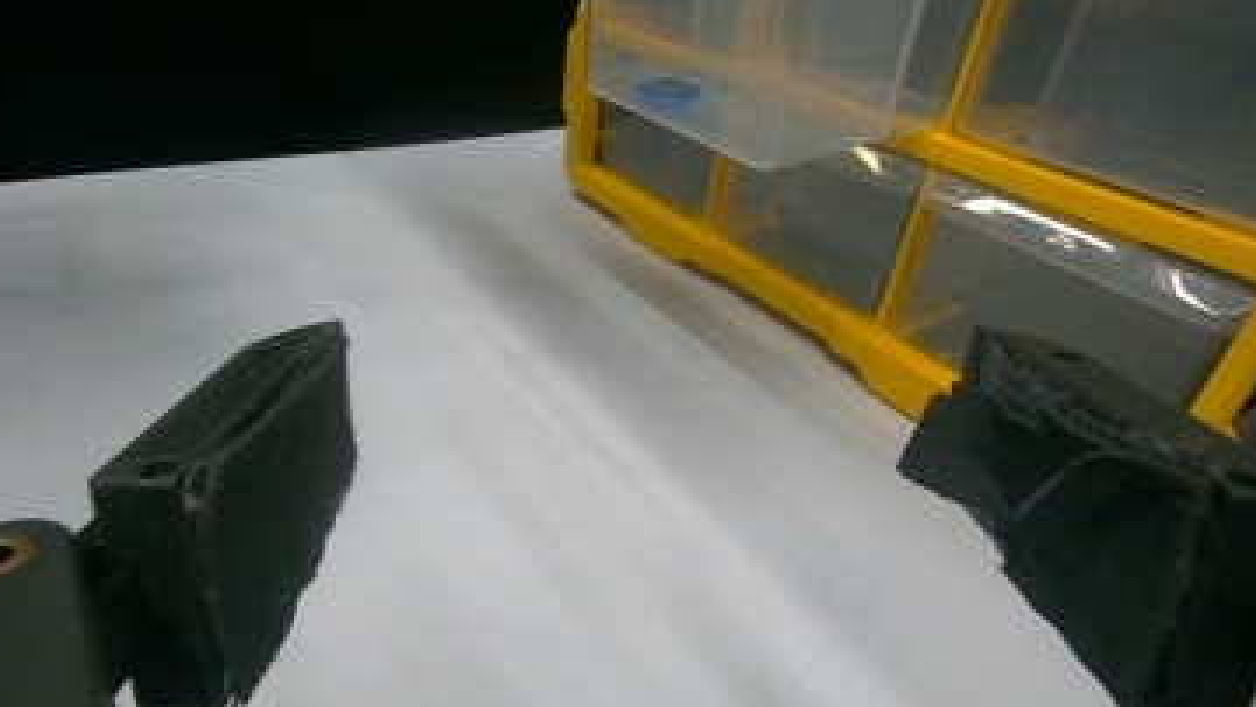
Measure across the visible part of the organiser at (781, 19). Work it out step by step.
Physical size ≈ 15.3 cm
Opposite edges: (589, 36), (967, 36)
Apparent size = 967 - 589 = 378 px
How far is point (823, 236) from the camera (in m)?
0.377
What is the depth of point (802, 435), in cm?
32.7
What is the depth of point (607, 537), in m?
0.268
